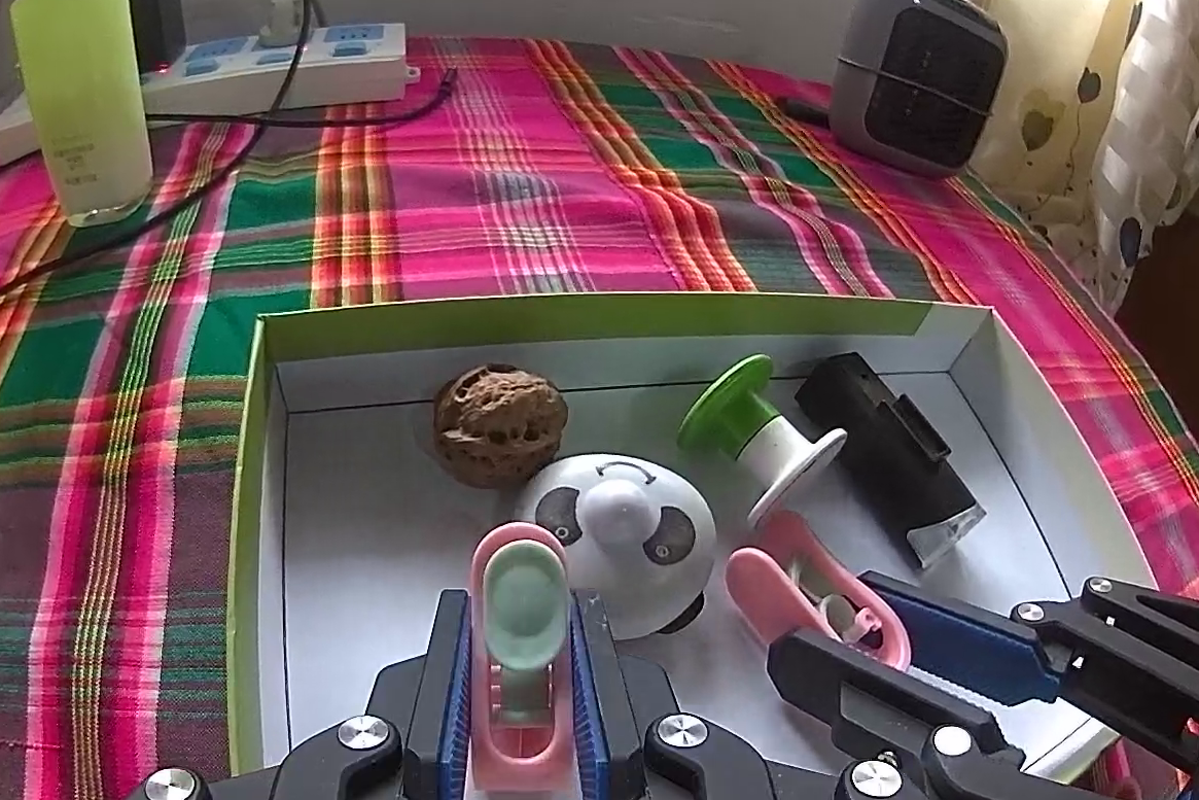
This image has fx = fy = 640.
(1) In a depth map from this camera where larger values mean farther, would the green bottle near (74,38) have a smaller value than the grey heater?
Solution: yes
(2) If this photo were printed across a two-page spread, which page would the grey heater be on, left or right?
Solution: right
(3) To slide the grey heater horizontally in the image until it touches the walnut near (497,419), which way does the grey heater move, right or left?
Solution: left
(4) If the walnut were turned to face the green bottle near (74,38), would it be facing to the right or left in the photo?
Solution: left
(5) Is the horizontal gap from the green bottle near (74,38) to the right edge bigger than half the image width?
Solution: yes
